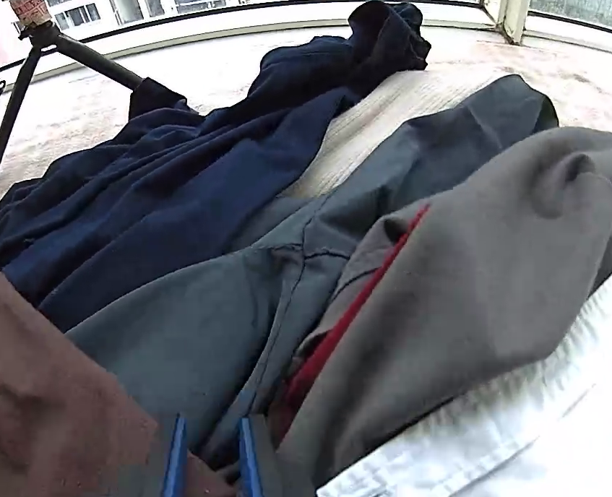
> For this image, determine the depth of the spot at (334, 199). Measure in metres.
0.183
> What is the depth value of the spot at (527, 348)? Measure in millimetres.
116
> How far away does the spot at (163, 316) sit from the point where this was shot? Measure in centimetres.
16.8
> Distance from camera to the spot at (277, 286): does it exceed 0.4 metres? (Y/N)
N.
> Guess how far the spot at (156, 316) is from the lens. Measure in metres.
0.169
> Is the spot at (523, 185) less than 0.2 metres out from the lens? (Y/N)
Y.
